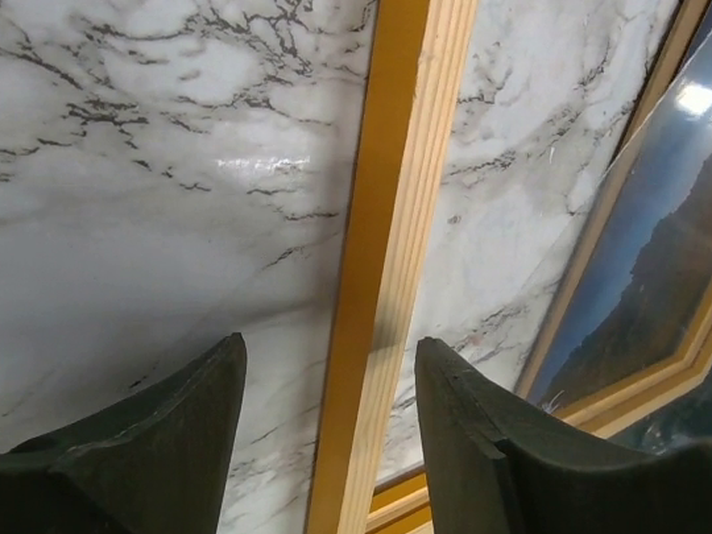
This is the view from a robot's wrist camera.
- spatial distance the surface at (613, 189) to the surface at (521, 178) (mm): 63
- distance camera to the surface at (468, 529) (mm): 85
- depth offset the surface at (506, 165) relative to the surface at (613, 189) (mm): -43
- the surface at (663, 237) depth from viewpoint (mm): 285
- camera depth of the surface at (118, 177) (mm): 112
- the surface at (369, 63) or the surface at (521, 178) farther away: surface at (521, 178)
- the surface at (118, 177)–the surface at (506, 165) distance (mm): 130
